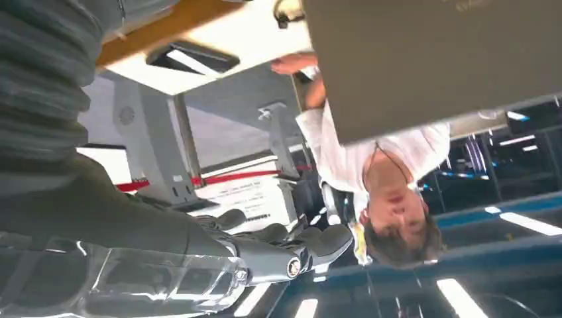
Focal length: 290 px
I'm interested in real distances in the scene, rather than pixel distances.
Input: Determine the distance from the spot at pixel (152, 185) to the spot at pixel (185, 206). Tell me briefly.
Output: Approximately 0.18 m.
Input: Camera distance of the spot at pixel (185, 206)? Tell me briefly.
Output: Depth: 1.35 m.
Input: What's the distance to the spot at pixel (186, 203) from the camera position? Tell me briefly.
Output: I'd estimate 1.38 m.
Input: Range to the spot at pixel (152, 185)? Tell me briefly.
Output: Estimated at 1.33 m.
